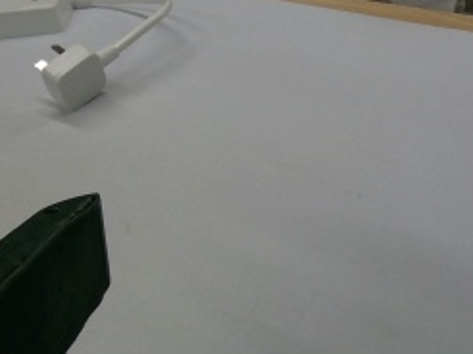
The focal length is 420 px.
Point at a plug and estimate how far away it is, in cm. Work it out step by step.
Pixel: (72, 72)
Edge pixels: (48, 91), (97, 54)
Apparent span = √((97 − 48)² + (91 − 54)²) = 61 px
True span ≈ 4.0 cm
Depth = focal length × true span / apparent span = 420 × 4.0 / 61 = 27.5 cm
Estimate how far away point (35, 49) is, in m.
0.37
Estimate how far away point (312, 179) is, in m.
0.22
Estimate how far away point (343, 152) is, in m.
0.24
